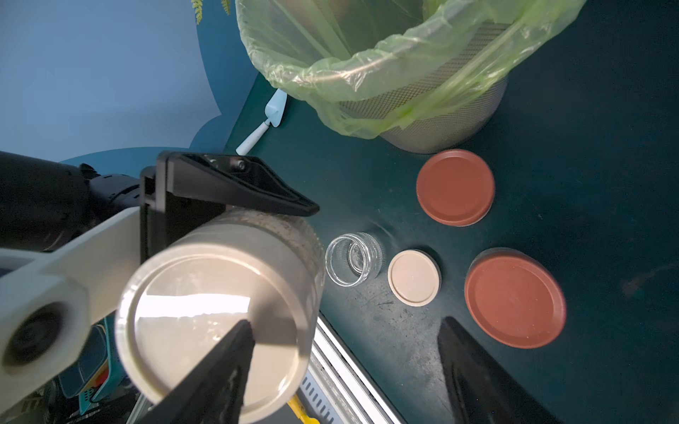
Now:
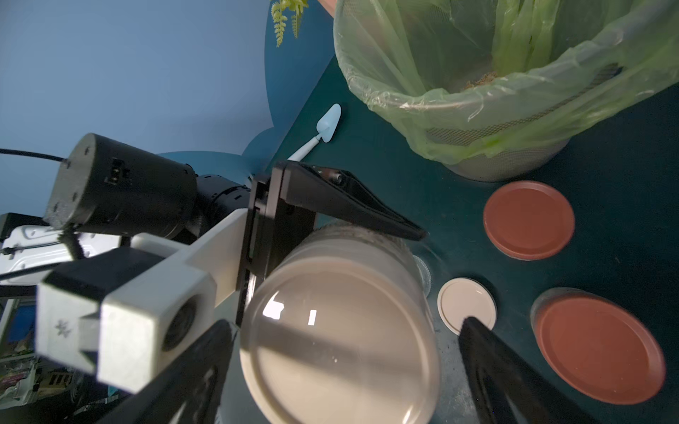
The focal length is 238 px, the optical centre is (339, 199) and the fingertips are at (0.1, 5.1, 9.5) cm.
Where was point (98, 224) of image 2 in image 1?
out of view
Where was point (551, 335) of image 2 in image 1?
[476, 294]
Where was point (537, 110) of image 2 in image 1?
[423, 75]
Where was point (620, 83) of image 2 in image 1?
[505, 42]
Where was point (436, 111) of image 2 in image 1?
[326, 83]
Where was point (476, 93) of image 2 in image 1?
[359, 60]
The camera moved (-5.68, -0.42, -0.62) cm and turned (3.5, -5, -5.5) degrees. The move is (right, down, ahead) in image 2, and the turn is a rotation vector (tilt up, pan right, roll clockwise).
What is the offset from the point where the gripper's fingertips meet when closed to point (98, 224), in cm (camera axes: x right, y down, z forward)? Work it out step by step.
In image 1: out of view, so can't triangulate
Depth ≈ 14.2 cm
Right of the camera = (x − centre x) × depth ÷ focal length = (98 − 339) × 14.2 ÷ 238 = -14.4 cm
Down from the camera = (y − centre y) × depth ÷ focal length = (224 − 199) × 14.2 ÷ 238 = 1.5 cm
Offset = (right, down, depth) − fingertips = (-14.4, 1.5, 14.2) − (0.1, 5.1, 9.5) = (-14.5, -3.6, 4.7) cm
Would closing now pinch that exact spot? no
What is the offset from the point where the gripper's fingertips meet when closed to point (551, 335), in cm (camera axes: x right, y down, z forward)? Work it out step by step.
In image 1: (476, 294)
Lens distortion: small
Without the rotation = (476, 294) rotated by (-3.5, 5, 5.5) degrees = (498, 332)
Shift in x = 498 − 551 = -53 px
Pixels from centre = 498 − 339 = 159 px
Depth = (focal length × move right − pixels from centre × move ahead) ÷ shift = (238 × (-5.68) − 159 × (-0.62)) ÷ (-53) = (-1351.84 − (-98.58)) ÷ (-53) = -1253.26 ÷ (-53) = 23.6 cm
Right of the camera ≈ 21.0 cm
Down from the camera ≈ 12.7 cm
Offset = (right, down, depth) − fingertips = (21.0, 12.7, 23.6) − (0.1, 5.1, 9.5) = (20.9, 7.6, 14.1) cm
Would closing now pinch that exact spot? no
